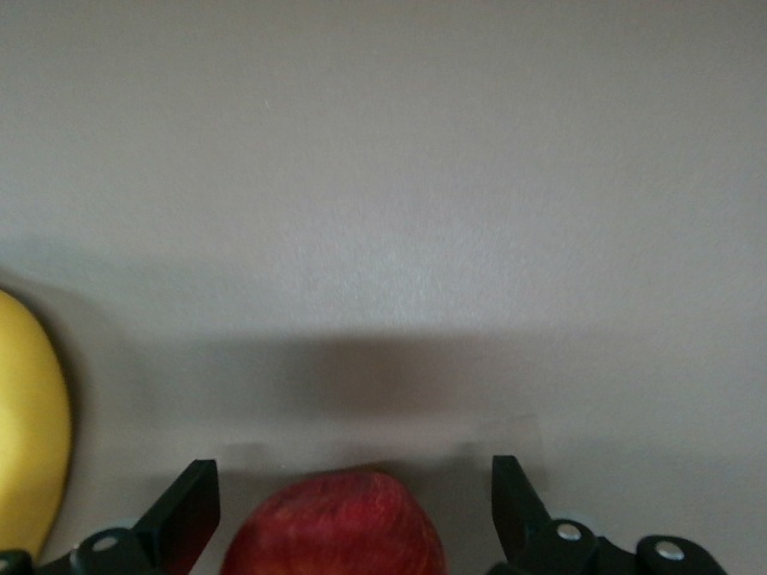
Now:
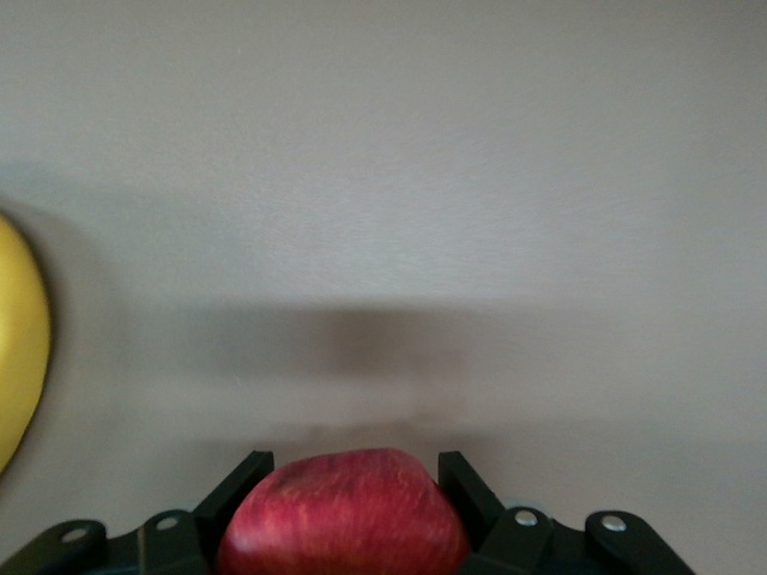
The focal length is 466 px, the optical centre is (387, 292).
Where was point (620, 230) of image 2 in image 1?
[700, 269]
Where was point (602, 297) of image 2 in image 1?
[687, 346]
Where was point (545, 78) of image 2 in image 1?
[602, 110]
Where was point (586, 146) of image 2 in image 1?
[653, 180]
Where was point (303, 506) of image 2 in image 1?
moved
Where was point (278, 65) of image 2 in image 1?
[311, 116]
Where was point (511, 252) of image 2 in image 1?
[580, 301]
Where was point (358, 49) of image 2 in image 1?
[397, 94]
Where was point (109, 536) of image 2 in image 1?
on the gripper
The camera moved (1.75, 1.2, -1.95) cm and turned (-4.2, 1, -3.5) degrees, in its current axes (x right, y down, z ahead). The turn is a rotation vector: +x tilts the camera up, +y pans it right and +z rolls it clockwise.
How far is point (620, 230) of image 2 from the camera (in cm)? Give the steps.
Same point in image 1: (700, 269)
Lens distortion: small
With the camera's turn undone = (700, 269) rotated by (4.2, -1, 3.5) degrees = (692, 254)
Parallax in x = 692 - 620 = 72 px
Pixels from centre = 692 - 387 = 305 px
Depth = (focal length * move right - pixels from centre * move ahead) / parallax = (466 * 1.75 - 305 * (-1.95)) / 72 = (815.5 - (-594.75)) / 72 = 1410.25 / 72 = 19.6 cm
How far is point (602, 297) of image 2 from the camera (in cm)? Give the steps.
Same point in image 1: (687, 346)
Lens distortion: small
With the camera's turn undone = (687, 346) rotated by (4.2, -1, 3.5) degrees = (671, 329)
Parallax in x = 671 - 602 = 69 px
Pixels from centre = 671 - 387 = 284 px
Depth = (focal length * move right - pixels from centre * move ahead) / parallax = (466 * 1.75 - 284 * (-1.95)) / 69 = (815.5 - (-553.8)) / 69 = 1369.3 / 69 = 19.8 cm
